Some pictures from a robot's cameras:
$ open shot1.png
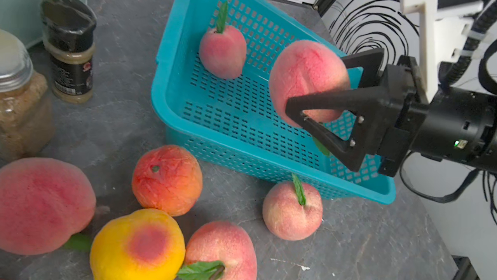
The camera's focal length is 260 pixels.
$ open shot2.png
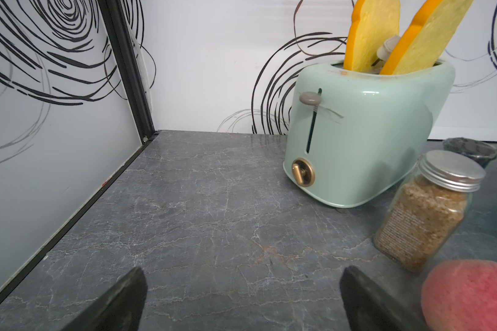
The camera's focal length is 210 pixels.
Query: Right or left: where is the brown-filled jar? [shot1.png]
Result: Left
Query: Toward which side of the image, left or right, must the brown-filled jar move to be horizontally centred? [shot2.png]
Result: Left
